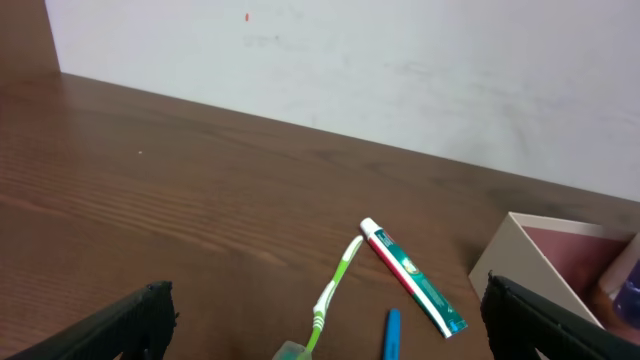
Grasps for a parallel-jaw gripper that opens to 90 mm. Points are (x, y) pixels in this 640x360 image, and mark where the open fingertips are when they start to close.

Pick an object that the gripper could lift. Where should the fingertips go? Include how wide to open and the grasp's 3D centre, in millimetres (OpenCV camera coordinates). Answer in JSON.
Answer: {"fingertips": [[383, 289], [423, 267]], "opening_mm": 63, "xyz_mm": [84, 99, 331]}

